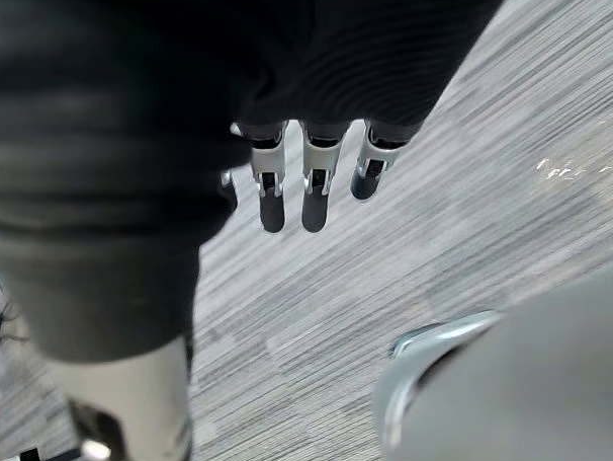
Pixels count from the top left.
> Depth comparison between pixel column 539, row 200 and pixel column 273, row 214: which is farther?
1: pixel column 539, row 200
2: pixel column 273, row 214
1: pixel column 539, row 200
> Looking at this photo, is pixel column 576, row 35 farther from the camera than pixel column 1, row 62?
1: No
2: Yes
2: Yes
> What's the as-the-crow-flies distance from pixel column 371, row 136 to pixel column 273, row 214?
1: 0.237 meters
2: 0.040 meters
3: 0.072 meters
4: 0.131 meters
3: 0.072 meters
> Calculate the distance from pixel column 576, row 35 to pixel column 511, row 130.
1: 0.330 meters
2: 0.171 meters
3: 0.636 meters
4: 1.226 meters
2: 0.171 meters
> please estimate depth for pixel column 386, row 333
1: 0.915 meters
2: 1.591 meters
3: 0.526 meters
4: 2.768 meters
3: 0.526 meters
> Determine whether pixel column 511, row 130 is positioned at a distance of less than 0.28 meters from the camera.
1: No
2: Yes
1: No
> How far away from the viewer does pixel column 371, row 136 sit?
1: 0.104 meters
2: 0.204 meters
1: 0.104 meters
> Measure pixel column 386, row 333 to pixel column 539, row 200, straight line.
1: 0.202 meters
2: 0.313 meters
2: 0.313 meters
